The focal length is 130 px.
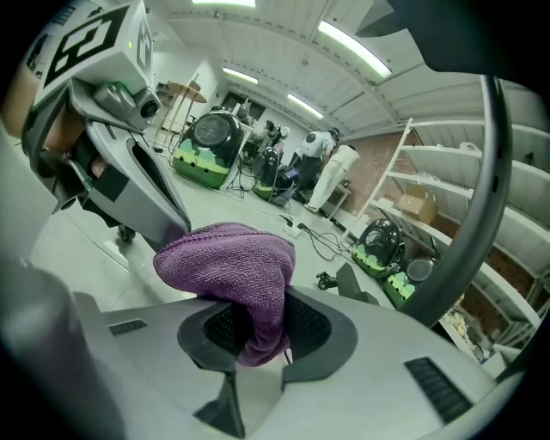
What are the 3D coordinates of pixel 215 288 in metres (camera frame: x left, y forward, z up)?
(0.034, 0.068, -0.039)

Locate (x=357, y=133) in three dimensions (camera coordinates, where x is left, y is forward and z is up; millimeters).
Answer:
(-2580, 3079, 2655)

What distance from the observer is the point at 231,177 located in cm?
72.7

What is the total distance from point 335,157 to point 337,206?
114.8 centimetres

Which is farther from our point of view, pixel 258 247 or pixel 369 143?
pixel 369 143

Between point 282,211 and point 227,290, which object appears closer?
point 227,290

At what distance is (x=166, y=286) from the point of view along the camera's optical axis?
0.161 meters

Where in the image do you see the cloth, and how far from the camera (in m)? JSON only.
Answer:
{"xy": [228, 257], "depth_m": 0.078}

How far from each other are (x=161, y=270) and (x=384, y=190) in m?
2.788

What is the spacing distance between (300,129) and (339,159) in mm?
3783

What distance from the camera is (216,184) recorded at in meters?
0.628

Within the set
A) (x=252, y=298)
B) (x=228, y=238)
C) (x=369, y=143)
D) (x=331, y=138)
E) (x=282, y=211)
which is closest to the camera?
(x=252, y=298)

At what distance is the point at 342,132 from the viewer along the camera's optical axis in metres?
3.627

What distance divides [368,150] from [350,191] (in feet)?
3.927

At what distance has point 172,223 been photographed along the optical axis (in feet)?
0.263

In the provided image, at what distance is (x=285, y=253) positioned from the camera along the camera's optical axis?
3.93 inches

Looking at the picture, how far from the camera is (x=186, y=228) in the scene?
0.310 feet

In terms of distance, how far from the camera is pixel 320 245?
798 millimetres
